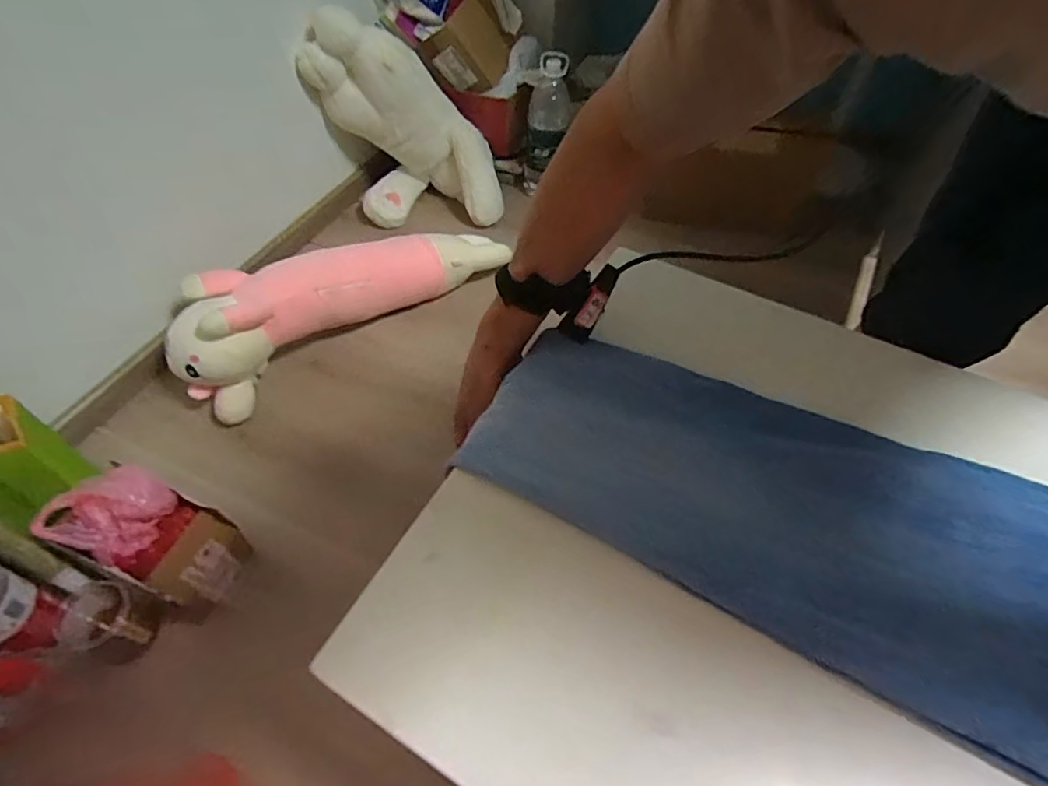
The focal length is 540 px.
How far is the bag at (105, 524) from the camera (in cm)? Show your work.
Opposite edges: (60, 494), (148, 549)
Physical size ≈ 14.1 cm
Size in pixels = √((148 - 60)² + (549 - 494)²) = 104 px
Depth = focal length × physical size / size in pixels = 540 × 14.1 / 104 = 73.2 cm
